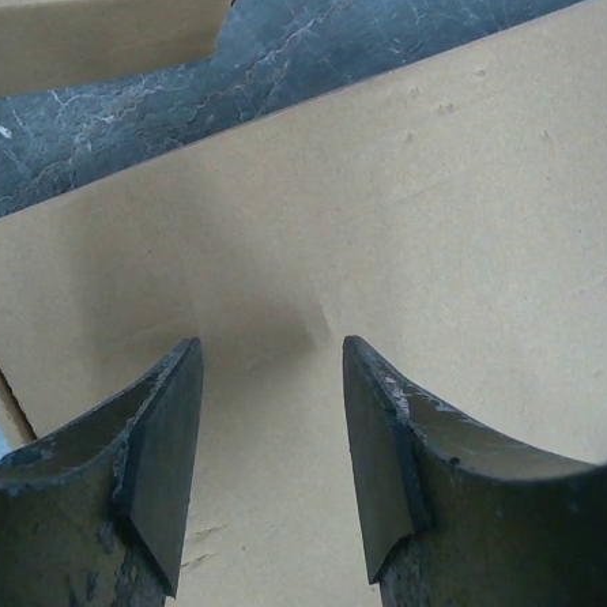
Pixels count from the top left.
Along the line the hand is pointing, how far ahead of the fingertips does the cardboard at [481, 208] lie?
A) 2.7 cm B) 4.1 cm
B
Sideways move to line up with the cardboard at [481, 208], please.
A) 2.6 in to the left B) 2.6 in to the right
B
